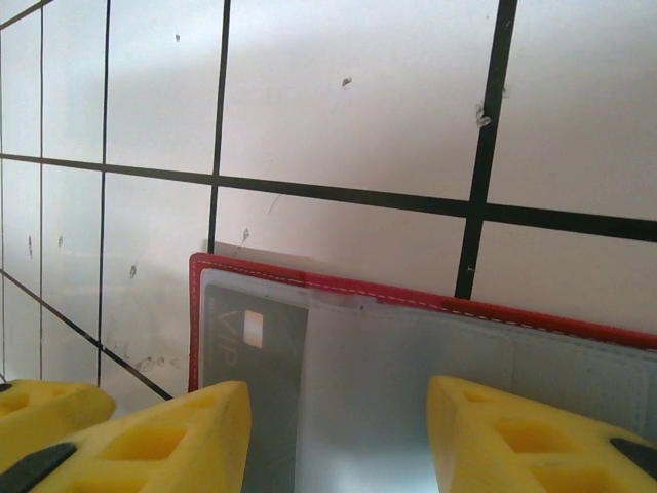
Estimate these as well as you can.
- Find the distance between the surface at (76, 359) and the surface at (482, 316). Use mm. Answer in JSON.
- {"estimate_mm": 259}
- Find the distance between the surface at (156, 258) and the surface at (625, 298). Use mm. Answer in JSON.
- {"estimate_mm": 173}
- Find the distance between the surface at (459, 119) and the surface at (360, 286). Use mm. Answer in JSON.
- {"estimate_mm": 48}
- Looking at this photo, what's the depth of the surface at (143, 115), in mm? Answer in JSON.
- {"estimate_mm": 186}
